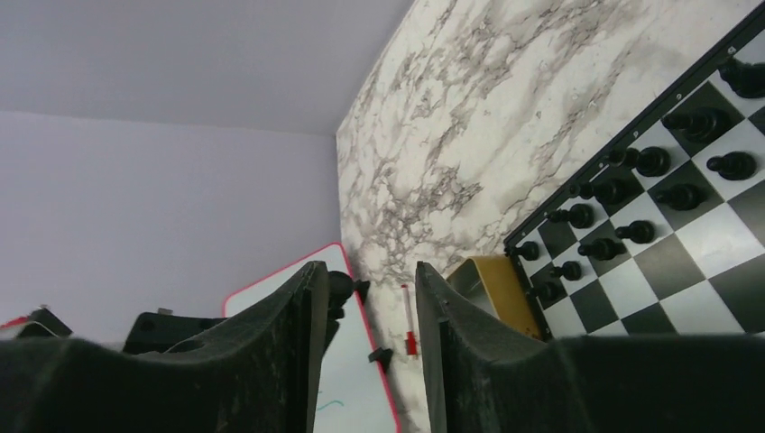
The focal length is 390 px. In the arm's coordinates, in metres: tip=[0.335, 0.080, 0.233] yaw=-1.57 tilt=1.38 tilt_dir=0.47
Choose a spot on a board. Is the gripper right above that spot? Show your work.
Board: at (676, 286)
Going straight down, the gripper lands at: (694, 274)
Gap right in the picture ≈ -0.011 m
Gap up in the picture ≈ -0.007 m
Picture right, in the arm's axes = (cos(yaw), sin(yaw)) = (cos(-1.57), sin(-1.57)) = (0.001, -1.000)
Picture up, in the arm's axes = (-sin(yaw), cos(yaw)) = (1.000, 0.001)
Move = gap right × picture right + gap up × picture up = -0.011 × (0.001, -1.000) + (-0.007) × (1.000, 0.001) = (-0.007, 0.011) m
Goal = tip + move = (0.335, 0.080) + (-0.007, 0.011) = (0.328, 0.091) m
Length of the move = √((-0.007)² + 0.011²) = 0.013 m
Lined up (within 0.02 m)? 0.013 < 0.02, so yes
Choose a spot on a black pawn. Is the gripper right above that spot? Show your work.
Black pawn: at (636, 232)
Going straight down, the gripper lands at: (694, 274)
Gap right in the picture ≈ -0.025 m
Gap up in the picture ≈ 0.028 m
Picture right, in the arm's axes = (cos(yaw), sin(yaw)) = (cos(-1.57), sin(-1.57)) = (0.001, -1.000)
Picture up, in the arm's axes = (-sin(yaw), cos(yaw)) = (1.000, 0.001)
Move = gap right × picture right + gap up × picture up = -0.025 × (0.001, -1.000) + 0.028 × (1.000, 0.001) = (0.028, 0.025) m
Goal = tip + move = (0.335, 0.080) + (0.028, 0.025) = (0.363, 0.105) m
Length of the move = √(0.028² + 0.025²) = 0.038 m
Lined up (within 0.02 m)? 0.038 ≥ 0.02, so no
